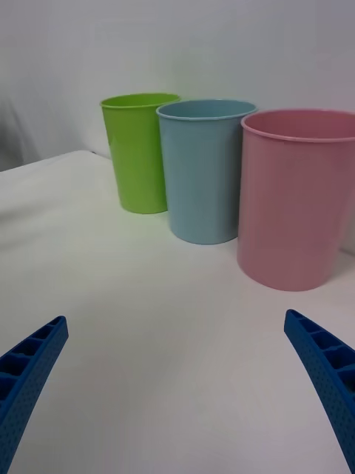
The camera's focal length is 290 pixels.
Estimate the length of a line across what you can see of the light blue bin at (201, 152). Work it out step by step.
True span ≈ 26.4 cm
Opposite edges: (206, 99), (206, 244)
Span in the image = 244 − 99 = 145 px
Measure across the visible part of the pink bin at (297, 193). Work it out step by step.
True span ≈ 26.0 cm
Opposite edges: (293, 290), (300, 110)
Span in the image = √((300 − 293)² + (290 − 110)²) = 180 px
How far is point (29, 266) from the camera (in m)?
0.508
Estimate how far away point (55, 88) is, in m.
0.996
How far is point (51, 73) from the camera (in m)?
0.977
